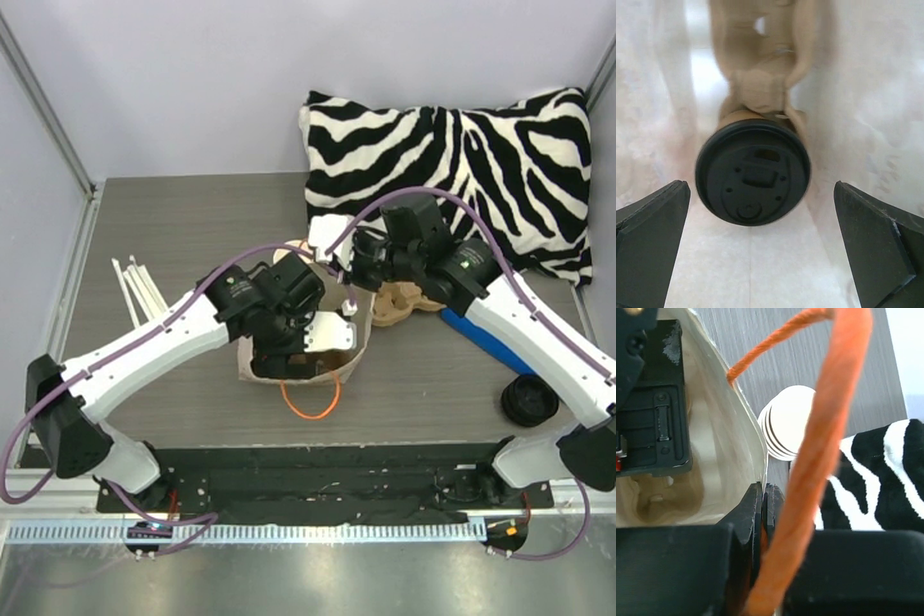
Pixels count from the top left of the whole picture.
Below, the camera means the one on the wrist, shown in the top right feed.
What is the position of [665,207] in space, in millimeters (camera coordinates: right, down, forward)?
(-46, 23, 111)

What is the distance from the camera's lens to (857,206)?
0.390ft

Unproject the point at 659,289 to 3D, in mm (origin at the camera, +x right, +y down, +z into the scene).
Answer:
(-47, 58, 106)

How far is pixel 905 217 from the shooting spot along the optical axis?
0.09 meters

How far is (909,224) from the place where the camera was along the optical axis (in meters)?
0.08

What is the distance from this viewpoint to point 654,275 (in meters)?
0.10

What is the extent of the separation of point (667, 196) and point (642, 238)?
2.8 centimetres

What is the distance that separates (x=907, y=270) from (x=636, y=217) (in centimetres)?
9.2

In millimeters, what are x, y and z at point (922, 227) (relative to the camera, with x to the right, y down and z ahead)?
(49, 24, 79)

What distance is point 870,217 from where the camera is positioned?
0.10 m

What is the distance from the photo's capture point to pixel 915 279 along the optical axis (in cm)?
7.3

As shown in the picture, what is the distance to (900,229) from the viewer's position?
81mm

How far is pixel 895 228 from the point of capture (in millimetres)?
84

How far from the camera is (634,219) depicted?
0.09 meters

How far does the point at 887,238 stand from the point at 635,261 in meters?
0.09
